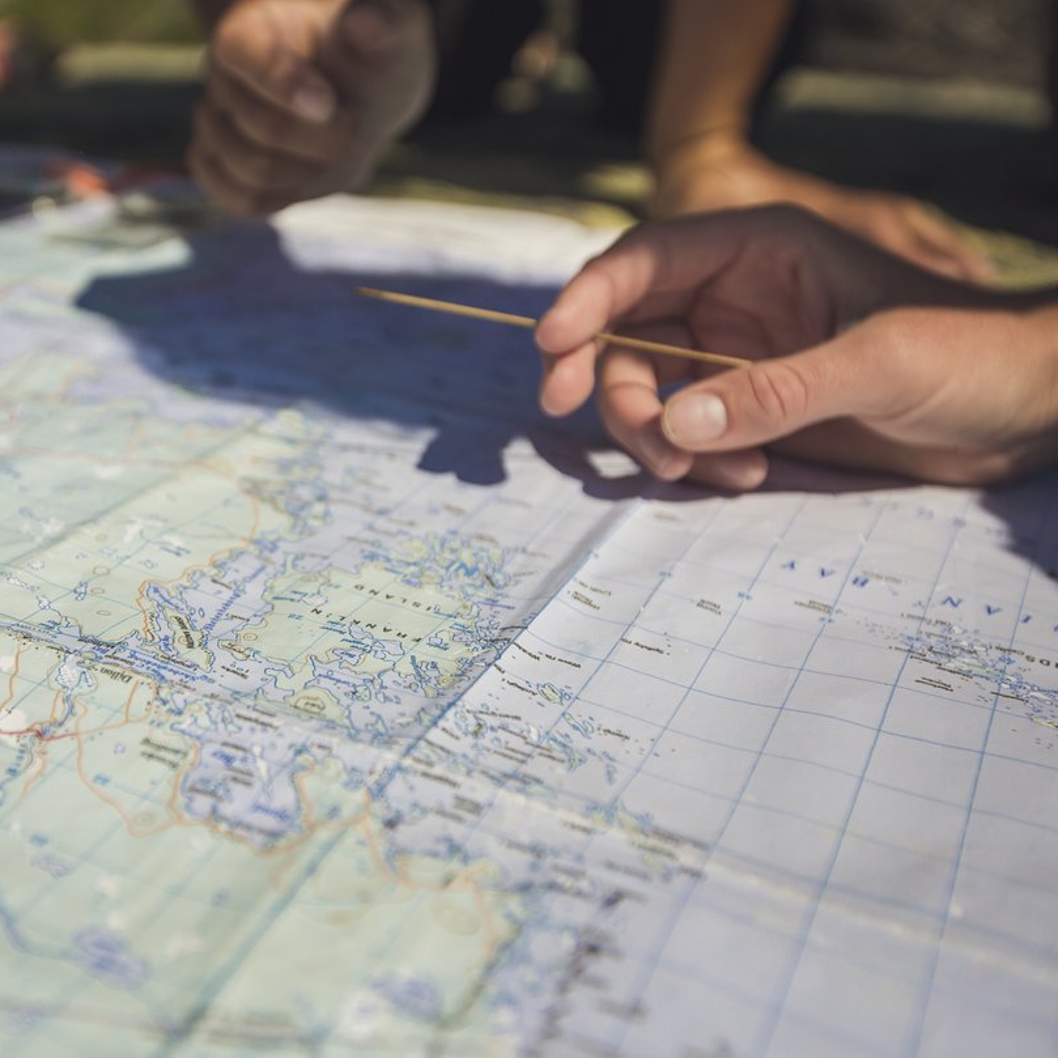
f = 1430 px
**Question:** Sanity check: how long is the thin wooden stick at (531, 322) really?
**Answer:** 11.0 centimetres

